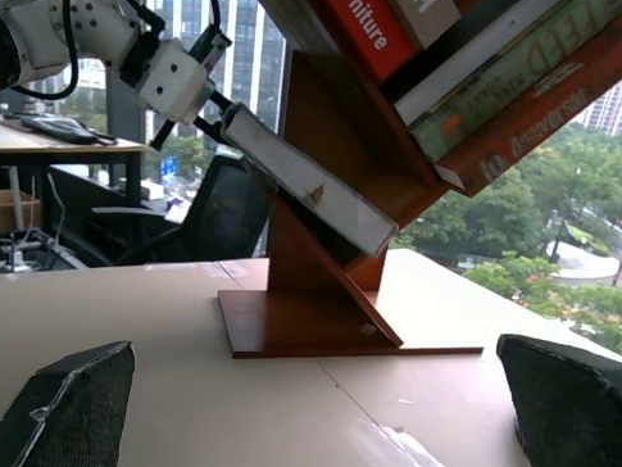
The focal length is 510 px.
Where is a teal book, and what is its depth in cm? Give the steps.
Pixel: (581, 17)
Edge pixels: (513, 44), (539, 77)
Size in the image = √((539 − 513)² + (77 − 44)²) = 42 px
Actual size ≈ 3.7 cm
Depth = focal length × actual size / size in the image = 510 × 3.7 / 42 = 44.9 cm
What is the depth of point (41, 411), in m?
0.068
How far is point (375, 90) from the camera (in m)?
0.441
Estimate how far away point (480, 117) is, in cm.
44.6
